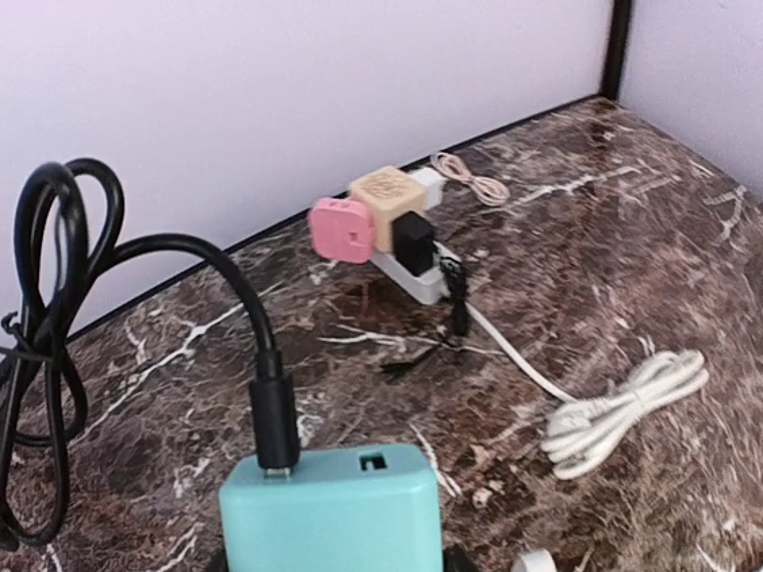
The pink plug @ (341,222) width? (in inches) 2.4 inches
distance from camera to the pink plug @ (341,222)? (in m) 0.418 metres
